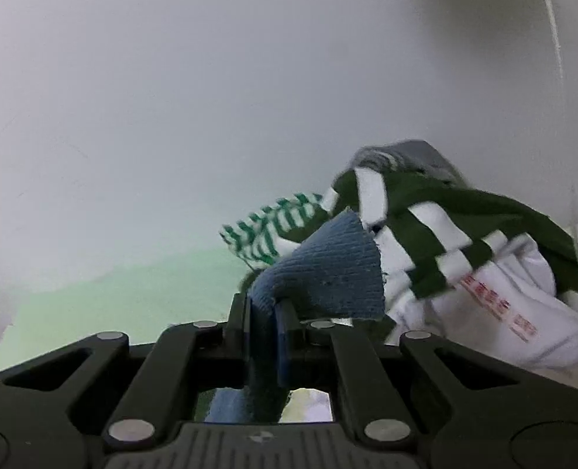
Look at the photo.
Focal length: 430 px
(1) Distance of point [198, 93] from the lens? Tell me briefly.
Solution: I'd estimate 21.8 inches.
(2) Estimate depth: point [398, 163]. Tell me briefly.
Solution: Depth: 18.5 inches.
(3) What's the distance from my viewpoint to point [224, 285]? Tell me briefly.
Solution: 23.3 inches.
(4) the depth at point [539, 54]? Tell me briefly.
Solution: Roughly 20.7 inches.
(5) What distance is there between point [539, 54] and point [198, 93]? Tell me briefly.
Solution: I'd say 19.7 inches.
(6) Say how far point [224, 285] is from point [268, 201]. Tell me briefly.
Solution: Around 5.5 inches, point to point.
